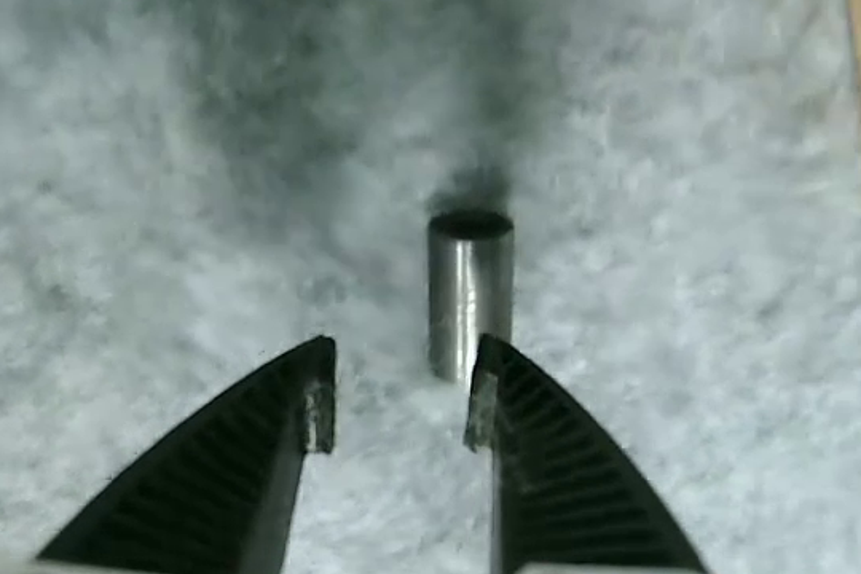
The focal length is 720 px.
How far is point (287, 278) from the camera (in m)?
0.145
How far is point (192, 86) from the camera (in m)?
0.128
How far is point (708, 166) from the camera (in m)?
0.166
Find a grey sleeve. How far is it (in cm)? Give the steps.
Location: (469, 294)
Edge pixels: (429, 297), (512, 297)
Apparent size = 512 − 429 = 83 px
Physical size ≈ 1.7 cm
Depth = focal length × physical size / apparent size = 720 × 1.7 / 83 = 14.7 cm
